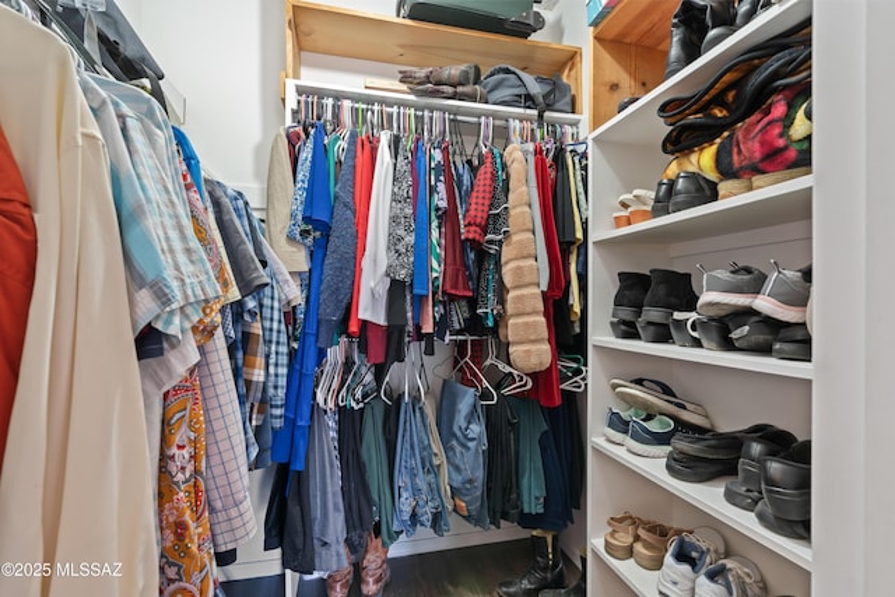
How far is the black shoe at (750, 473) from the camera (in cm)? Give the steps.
Opposite edges: (776, 427), (729, 503)
True size across the view ≈ 18.0 cm
Size in the image = √((776 − 729)² + (503 − 427)²) = 89 px
Focal length ≈ 400 px
Depth = focal length × true size / size in the image = 400 × 18.0 / 89 = 80.9 cm
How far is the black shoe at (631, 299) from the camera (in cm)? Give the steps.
Opposite edges: (635, 272), (626, 322)
True size across the view ≈ 14.5 cm
Size in the image = √((635 − 626)² + (322 − 272)²) = 51 px
Depth = focal length × true size / size in the image = 400 × 14.5 / 51 = 113.7 cm
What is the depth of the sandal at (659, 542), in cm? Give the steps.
Opposite edges: (642, 521), (689, 532)
True size across the view ≈ 13.1 cm
Size in the image = √((689 − 642)² + (532 − 521)²) = 48 px
Depth = focal length × true size / size in the image = 400 × 13.1 / 48 = 109.2 cm
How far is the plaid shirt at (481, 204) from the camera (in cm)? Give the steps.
Opposite edges: (490, 150), (471, 244)
True size across the view ≈ 29.6 cm
Size in the image = √((490 − 471)² + (244 − 150)²) = 96 px
Depth = focal length × true size / size in the image = 400 × 29.6 / 96 = 123.3 cm
